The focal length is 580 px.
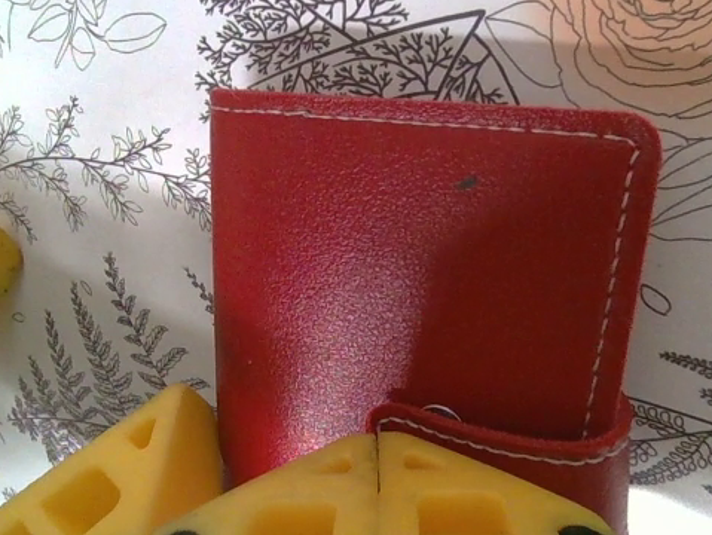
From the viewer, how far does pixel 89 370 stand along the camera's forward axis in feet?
0.555

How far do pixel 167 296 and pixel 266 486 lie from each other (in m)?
0.081

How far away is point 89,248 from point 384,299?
100 millimetres

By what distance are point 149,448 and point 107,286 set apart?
65 millimetres

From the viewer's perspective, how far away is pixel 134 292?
0.151 m

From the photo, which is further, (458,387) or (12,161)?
(12,161)

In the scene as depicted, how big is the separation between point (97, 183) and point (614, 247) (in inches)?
4.94

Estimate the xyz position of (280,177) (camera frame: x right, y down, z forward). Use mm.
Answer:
(-12, -15, 94)

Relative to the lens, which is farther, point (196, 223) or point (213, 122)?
point (196, 223)

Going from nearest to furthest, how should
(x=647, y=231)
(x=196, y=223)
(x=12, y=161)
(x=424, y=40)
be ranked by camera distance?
(x=647, y=231)
(x=424, y=40)
(x=196, y=223)
(x=12, y=161)

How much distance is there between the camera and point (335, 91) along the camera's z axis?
0.352 ft

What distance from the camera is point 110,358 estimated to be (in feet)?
0.533

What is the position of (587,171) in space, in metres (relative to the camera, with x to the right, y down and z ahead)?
(0.030, -0.012, 0.074)

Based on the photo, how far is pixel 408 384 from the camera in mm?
93

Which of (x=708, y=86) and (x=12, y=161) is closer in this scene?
(x=708, y=86)

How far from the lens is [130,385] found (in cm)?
16.1

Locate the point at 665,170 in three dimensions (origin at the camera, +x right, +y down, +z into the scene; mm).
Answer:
(45, -14, 82)

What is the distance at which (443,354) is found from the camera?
8.9 centimetres

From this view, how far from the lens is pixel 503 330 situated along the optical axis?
0.277 ft

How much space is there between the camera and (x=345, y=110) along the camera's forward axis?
8.7 cm

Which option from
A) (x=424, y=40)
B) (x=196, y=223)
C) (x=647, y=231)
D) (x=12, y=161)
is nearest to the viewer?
(x=647, y=231)
